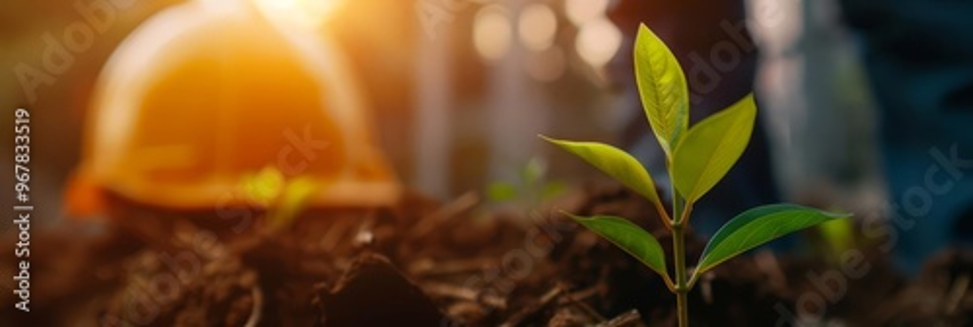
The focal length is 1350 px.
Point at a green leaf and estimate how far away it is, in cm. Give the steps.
Pixel: (759, 230)
Edges: (699, 259), (849, 215)
Size in pixels = √((849 - 699)² + (259 - 215)²) = 156 px
Actual size ≈ 6.0 cm
Distance from the camera = focal length × actual size / size in pixels = 1350 × 6.0 / 156 = 51.9 cm
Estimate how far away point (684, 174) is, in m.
0.51
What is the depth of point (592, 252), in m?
0.64
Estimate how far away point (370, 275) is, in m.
0.57
